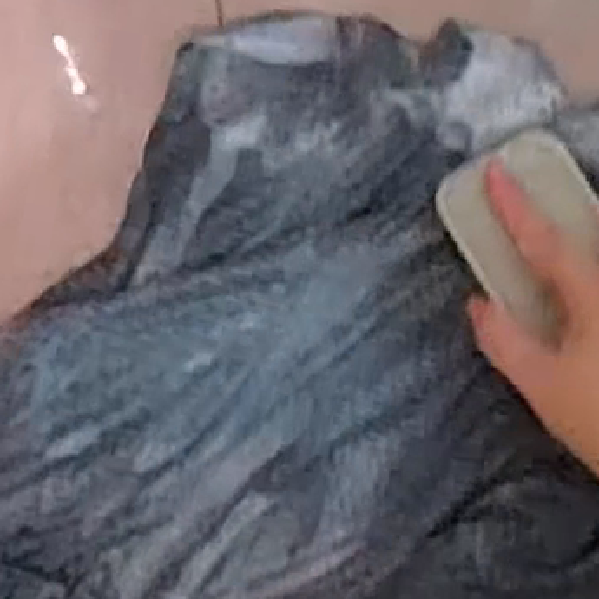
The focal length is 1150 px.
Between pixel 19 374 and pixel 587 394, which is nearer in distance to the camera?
pixel 587 394

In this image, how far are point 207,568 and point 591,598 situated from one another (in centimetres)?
17.5

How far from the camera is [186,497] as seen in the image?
55.1 cm

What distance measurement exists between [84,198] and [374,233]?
150 mm

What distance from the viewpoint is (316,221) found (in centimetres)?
56.7

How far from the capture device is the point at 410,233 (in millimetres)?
554

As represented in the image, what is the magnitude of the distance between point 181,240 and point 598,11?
0.246 m

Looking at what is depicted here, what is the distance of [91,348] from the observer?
1.805 feet

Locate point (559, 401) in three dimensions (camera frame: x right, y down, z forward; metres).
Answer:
(0.111, 0.043, 0.495)

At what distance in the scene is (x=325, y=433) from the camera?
0.553 metres

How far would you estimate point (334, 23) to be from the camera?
1.899 feet

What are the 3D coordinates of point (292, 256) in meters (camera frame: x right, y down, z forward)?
(-0.003, -0.021, 0.554)

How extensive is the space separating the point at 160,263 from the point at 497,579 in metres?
0.214

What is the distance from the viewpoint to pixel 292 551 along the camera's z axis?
21.60 inches

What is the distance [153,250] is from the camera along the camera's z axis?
1.844ft

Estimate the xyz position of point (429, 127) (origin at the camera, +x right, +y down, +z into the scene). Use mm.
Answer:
(65, -86, 569)

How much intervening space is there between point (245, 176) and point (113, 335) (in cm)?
10.0

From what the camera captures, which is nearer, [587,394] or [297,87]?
[587,394]

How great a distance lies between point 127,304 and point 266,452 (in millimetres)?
95

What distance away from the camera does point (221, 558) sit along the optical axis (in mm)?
550
